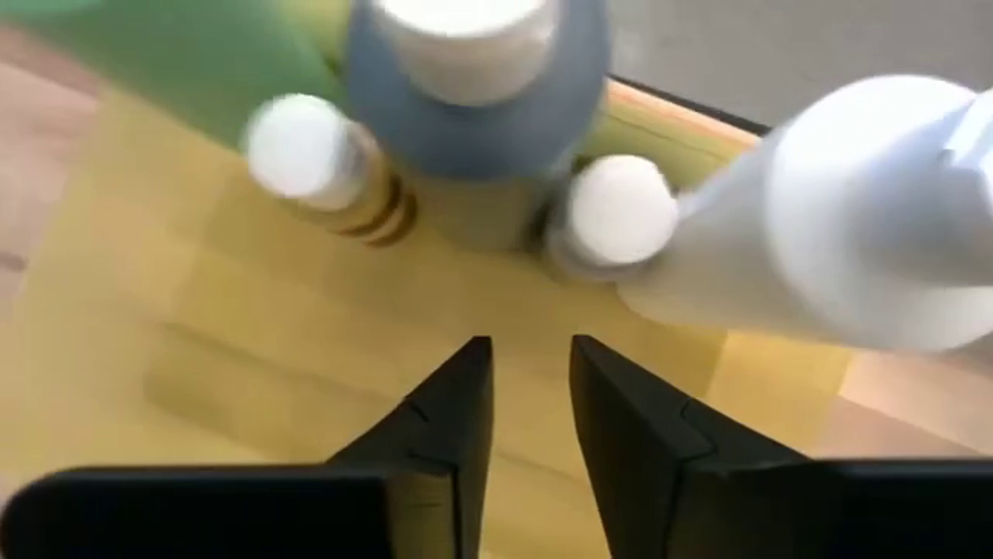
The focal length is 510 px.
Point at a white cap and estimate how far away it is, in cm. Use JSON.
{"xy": [477, 93], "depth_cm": 7.9}
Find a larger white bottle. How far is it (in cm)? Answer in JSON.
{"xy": [846, 219], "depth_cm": 7.8}
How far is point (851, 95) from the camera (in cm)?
8.5
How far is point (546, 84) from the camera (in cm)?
8.4
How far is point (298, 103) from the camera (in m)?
0.126
